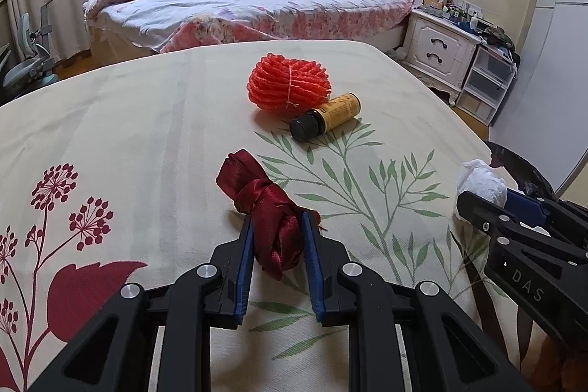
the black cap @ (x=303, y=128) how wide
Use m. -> 0.023m
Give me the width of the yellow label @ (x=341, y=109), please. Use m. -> 0.023m
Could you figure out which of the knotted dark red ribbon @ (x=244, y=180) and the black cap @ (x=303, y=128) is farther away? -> the black cap
